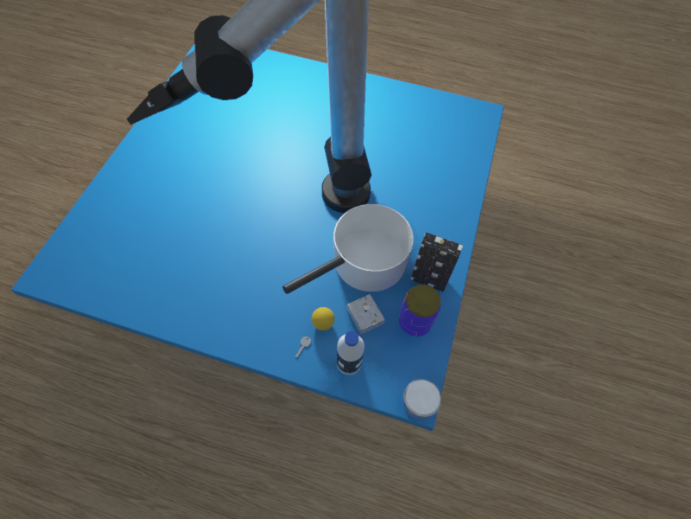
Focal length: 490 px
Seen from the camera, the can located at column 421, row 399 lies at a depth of 1.1 meters.
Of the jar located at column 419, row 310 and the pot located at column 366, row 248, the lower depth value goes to the jar.
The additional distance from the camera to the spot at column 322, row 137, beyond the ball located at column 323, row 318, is 0.4 meters.
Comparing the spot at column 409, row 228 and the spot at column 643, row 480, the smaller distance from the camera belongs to the spot at column 409, row 228.
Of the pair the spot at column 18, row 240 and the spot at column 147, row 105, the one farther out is the spot at column 18, row 240.
